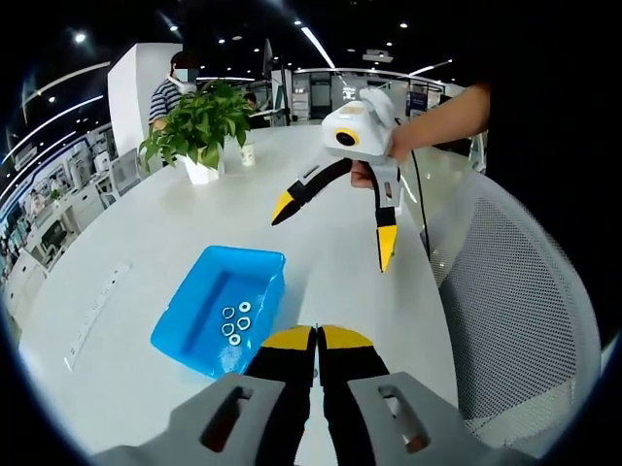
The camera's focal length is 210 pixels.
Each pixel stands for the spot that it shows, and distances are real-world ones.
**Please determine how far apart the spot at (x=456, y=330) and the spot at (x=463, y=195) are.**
About 8.5 in

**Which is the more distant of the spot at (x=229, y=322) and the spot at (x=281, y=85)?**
The spot at (x=281, y=85)

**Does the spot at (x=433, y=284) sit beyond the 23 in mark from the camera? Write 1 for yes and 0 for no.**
0

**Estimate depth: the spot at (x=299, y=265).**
About 12.2 in

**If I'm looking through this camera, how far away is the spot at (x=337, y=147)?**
About 9.0 in

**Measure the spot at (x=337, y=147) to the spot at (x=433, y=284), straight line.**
About 9.3 in

